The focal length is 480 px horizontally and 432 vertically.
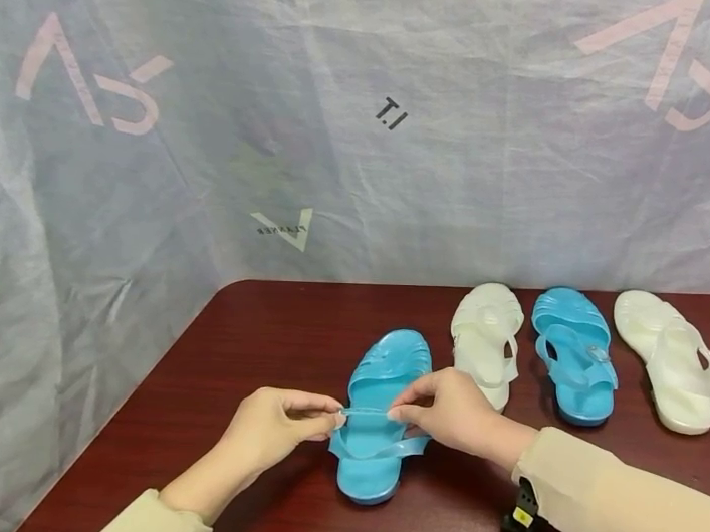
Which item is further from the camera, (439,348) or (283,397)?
(439,348)

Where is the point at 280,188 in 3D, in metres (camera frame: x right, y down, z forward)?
(-0.096, -0.113, 0.656)

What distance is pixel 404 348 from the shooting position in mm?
587

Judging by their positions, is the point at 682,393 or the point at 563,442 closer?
the point at 563,442

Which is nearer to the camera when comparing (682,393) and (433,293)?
(682,393)

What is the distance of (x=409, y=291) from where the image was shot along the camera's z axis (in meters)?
0.76

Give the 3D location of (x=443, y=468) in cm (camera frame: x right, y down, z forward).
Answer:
(8.8, 22.5, 46.9)

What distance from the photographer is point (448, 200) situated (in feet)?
1.88

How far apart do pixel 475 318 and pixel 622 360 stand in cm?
18.9

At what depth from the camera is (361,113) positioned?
521 millimetres

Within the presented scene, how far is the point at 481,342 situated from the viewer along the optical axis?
1.832 feet

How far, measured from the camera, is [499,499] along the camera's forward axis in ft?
1.42

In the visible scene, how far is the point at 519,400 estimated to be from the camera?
52.2cm

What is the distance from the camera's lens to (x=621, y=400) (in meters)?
0.49

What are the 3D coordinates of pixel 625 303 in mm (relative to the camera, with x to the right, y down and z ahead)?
(360, 57, 585)

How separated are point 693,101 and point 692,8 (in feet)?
0.30

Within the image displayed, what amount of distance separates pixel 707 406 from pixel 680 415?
2.9 centimetres

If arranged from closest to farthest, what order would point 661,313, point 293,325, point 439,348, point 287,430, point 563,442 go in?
point 563,442
point 287,430
point 661,313
point 439,348
point 293,325

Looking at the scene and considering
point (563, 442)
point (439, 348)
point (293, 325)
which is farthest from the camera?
point (293, 325)

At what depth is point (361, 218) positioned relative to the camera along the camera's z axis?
64.2cm

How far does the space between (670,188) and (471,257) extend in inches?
10.54

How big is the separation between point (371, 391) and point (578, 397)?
0.758 ft

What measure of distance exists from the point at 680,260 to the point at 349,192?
0.46 m
